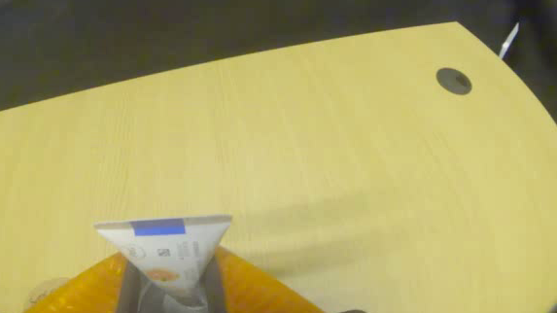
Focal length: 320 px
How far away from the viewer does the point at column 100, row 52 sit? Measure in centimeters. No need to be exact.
Maybe 42 cm.
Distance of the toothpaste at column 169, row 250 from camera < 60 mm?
No.
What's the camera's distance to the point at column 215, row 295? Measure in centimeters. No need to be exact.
Estimated at 11 cm.
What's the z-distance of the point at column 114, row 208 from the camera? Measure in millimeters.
Its depth is about 287 mm.
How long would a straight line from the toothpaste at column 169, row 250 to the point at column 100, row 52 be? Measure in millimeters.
I get 451 mm.
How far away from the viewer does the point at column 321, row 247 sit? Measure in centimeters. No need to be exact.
27 cm, roughly.
